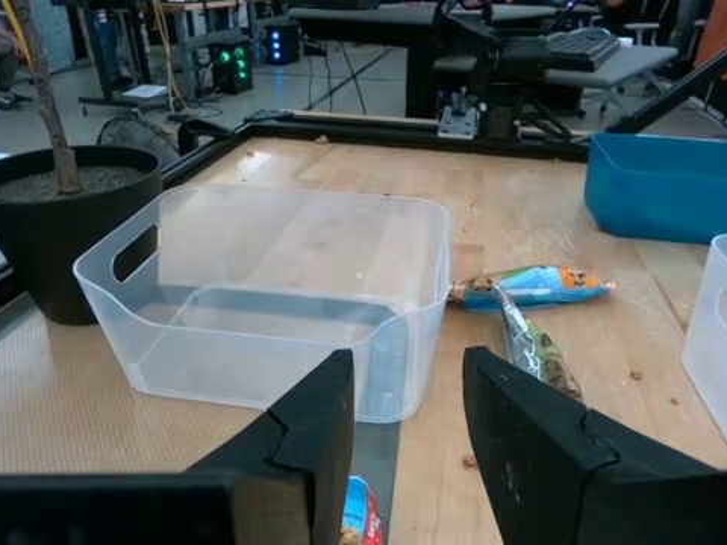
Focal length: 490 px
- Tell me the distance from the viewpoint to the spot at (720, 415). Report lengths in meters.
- About 0.273 meters
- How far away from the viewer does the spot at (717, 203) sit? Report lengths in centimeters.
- About 43.4 centimeters
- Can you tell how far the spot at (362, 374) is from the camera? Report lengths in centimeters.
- About 24.4 centimeters
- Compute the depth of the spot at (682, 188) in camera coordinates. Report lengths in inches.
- About 17.0 inches
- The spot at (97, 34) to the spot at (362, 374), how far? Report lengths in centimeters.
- About 398.5 centimeters
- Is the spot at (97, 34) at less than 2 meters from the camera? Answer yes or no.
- No
